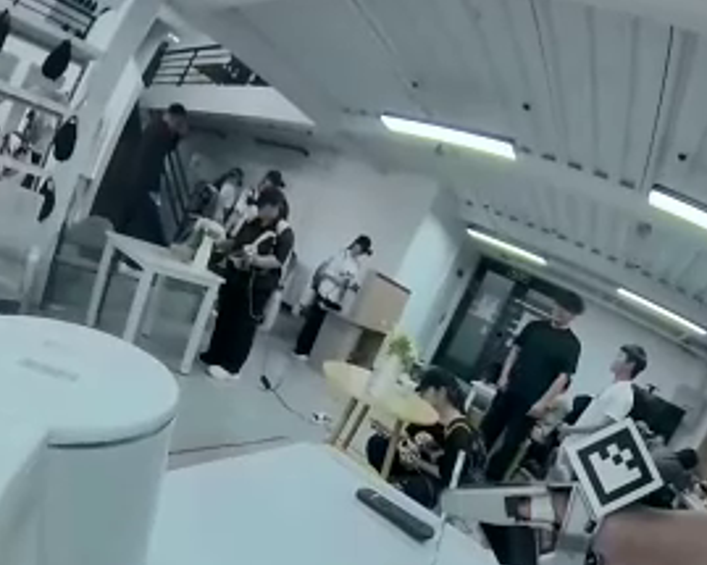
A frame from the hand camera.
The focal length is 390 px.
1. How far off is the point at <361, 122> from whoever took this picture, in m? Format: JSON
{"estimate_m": 4.55}
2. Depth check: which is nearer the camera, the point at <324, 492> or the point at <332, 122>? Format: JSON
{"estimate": "point at <324, 492>"}
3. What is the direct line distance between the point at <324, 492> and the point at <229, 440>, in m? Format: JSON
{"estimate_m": 1.75}
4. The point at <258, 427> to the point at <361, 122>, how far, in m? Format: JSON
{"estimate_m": 3.51}
